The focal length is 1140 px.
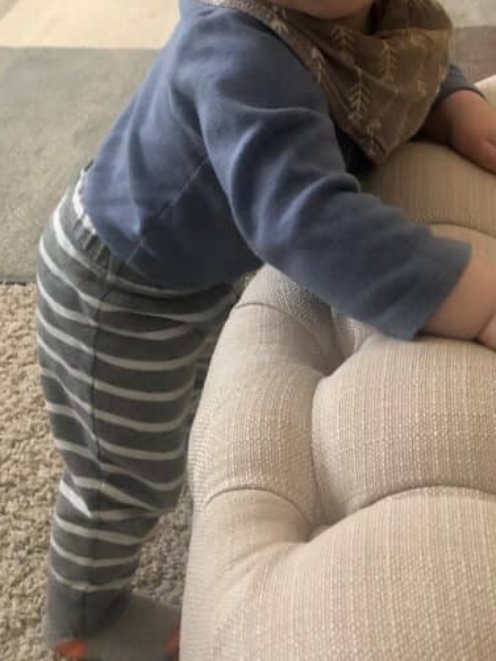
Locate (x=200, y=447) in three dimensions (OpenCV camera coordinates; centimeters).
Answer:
(-2, 6, 62)

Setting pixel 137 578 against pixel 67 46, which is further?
pixel 67 46

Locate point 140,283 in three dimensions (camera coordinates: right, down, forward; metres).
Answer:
(-0.07, -0.03, 0.75)

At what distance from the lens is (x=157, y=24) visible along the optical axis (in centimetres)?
185

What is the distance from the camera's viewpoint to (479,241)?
0.69m

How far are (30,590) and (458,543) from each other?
1.73 ft

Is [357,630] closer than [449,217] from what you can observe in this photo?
Yes

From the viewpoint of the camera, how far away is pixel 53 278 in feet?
2.58

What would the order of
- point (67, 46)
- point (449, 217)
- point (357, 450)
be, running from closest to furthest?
point (357, 450) → point (449, 217) → point (67, 46)

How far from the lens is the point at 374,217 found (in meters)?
0.61

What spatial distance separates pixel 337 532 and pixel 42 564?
0.49m

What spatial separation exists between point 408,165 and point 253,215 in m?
0.18

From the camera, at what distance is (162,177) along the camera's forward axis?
70 centimetres

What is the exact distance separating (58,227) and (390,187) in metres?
0.23

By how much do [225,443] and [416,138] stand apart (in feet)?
1.07

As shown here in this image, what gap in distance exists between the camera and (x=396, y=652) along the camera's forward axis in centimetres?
46

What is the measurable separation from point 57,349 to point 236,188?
22 centimetres

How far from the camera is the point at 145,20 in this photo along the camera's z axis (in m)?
1.87

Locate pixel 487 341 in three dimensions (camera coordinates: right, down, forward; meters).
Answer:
(0.13, 0.01, 0.60)

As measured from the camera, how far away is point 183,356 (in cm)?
79

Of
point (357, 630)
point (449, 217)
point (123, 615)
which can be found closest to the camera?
point (357, 630)

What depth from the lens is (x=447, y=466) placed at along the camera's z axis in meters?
0.54

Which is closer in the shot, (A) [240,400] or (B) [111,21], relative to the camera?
(A) [240,400]
